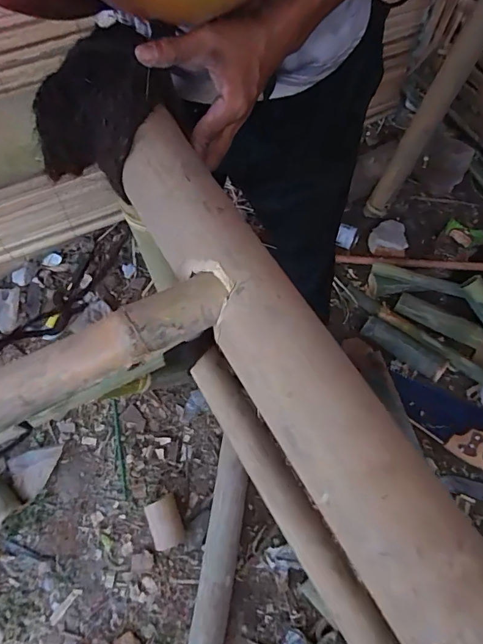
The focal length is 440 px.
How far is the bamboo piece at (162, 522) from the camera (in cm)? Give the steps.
Opposite edges: (160, 497), (175, 547)
True size ≈ 11.9 cm
Size in pixels = √((175 − 160)² + (547 − 497)²) = 52 px
Depth = focal length × true size / size in pixels = 440 × 11.9 / 52 = 100.7 cm
